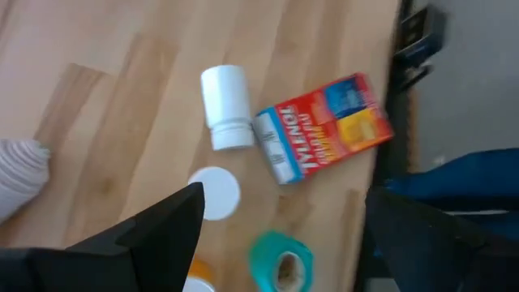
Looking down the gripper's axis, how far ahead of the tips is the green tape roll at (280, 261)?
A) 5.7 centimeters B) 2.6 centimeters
A

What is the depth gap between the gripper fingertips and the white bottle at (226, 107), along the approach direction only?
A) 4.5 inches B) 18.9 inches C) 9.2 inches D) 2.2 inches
A

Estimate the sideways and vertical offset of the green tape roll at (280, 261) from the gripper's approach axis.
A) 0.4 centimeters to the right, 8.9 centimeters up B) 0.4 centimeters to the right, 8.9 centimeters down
B

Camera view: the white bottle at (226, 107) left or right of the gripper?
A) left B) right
A

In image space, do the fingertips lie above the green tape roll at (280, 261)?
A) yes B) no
A

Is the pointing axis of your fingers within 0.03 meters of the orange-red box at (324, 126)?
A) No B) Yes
A

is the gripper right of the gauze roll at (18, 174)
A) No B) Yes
B

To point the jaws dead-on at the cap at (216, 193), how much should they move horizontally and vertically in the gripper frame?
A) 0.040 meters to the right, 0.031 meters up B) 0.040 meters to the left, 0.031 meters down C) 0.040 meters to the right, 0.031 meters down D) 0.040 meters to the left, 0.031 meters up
B

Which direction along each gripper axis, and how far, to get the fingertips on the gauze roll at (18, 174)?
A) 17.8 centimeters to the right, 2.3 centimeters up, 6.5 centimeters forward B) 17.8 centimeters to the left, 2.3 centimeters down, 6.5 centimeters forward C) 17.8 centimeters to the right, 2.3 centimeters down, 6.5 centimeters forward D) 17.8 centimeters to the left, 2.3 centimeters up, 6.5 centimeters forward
B

